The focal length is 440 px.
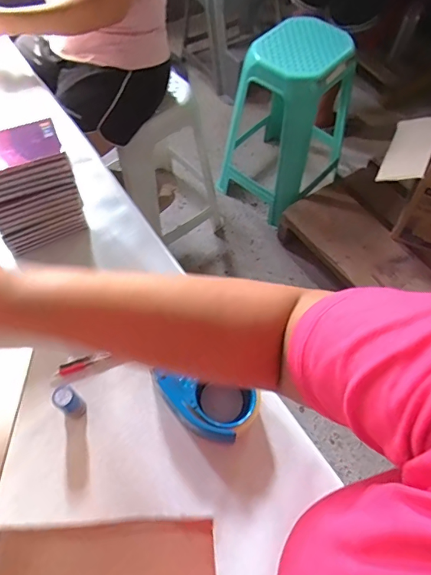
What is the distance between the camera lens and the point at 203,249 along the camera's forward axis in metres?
1.659

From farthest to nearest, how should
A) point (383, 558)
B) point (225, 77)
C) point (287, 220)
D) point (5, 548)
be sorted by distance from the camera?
point (225, 77) > point (287, 220) > point (5, 548) > point (383, 558)

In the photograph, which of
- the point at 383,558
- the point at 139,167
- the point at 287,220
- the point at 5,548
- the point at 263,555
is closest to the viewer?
the point at 383,558

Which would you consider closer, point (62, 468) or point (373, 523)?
point (373, 523)

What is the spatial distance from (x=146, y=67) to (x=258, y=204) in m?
0.760

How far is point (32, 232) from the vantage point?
0.690 m

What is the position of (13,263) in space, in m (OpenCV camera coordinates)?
(-0.321, -0.039, 0.702)

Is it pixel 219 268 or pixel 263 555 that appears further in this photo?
pixel 219 268

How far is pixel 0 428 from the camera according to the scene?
1.026ft

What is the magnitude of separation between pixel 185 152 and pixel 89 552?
155.4cm

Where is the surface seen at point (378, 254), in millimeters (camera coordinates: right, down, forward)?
(528, -106, 1426)

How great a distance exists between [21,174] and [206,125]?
1390mm

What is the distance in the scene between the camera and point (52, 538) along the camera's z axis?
0.277 m

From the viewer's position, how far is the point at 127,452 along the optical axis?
0.575 metres

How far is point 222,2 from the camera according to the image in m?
1.716

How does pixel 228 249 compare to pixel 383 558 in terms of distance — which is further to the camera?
pixel 228 249

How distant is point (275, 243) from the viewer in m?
1.675

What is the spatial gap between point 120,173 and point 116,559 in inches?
44.56

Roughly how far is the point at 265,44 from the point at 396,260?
2.535ft

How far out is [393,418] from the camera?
0.229 m

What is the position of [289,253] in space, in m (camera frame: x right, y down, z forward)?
(0.273, -0.126, 1.635)

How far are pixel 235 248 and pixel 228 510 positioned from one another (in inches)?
47.04

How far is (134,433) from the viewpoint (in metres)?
0.584
